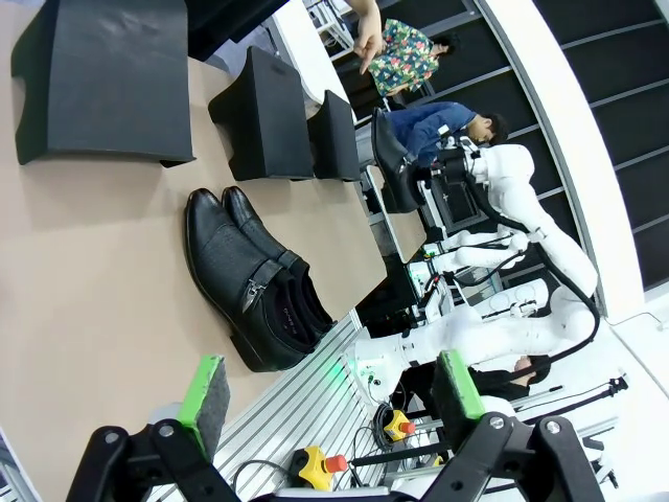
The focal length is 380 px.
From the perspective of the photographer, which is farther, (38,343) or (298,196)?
(298,196)

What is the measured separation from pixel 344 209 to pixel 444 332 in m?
0.459

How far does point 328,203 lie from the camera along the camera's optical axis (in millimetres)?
1007

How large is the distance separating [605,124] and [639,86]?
798 mm

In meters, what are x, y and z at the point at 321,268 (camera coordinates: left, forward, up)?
(0.028, 0.833, -0.025)

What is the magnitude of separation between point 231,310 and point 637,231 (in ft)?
16.913

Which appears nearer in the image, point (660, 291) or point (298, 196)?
point (298, 196)

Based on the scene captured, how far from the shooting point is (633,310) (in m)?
3.850

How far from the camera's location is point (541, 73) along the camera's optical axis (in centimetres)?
372.9

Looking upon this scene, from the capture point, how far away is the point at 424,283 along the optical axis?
231.1 centimetres

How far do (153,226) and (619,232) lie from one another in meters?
5.061

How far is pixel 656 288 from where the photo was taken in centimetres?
371.9

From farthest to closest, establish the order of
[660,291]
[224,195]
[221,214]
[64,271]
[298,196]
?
1. [660,291]
2. [298,196]
3. [224,195]
4. [221,214]
5. [64,271]

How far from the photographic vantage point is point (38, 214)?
28.9cm

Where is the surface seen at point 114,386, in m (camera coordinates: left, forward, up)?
(0.215, 0.314, -0.127)

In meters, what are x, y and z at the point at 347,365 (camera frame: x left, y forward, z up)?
(-0.040, 1.080, -0.318)

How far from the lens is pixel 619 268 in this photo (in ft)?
12.650

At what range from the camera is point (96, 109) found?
30.9 cm

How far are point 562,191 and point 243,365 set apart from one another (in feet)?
16.369

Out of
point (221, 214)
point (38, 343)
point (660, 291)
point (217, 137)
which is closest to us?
point (38, 343)

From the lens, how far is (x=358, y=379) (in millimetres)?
1085

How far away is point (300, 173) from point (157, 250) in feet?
1.255

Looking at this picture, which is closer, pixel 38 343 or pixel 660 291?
pixel 38 343
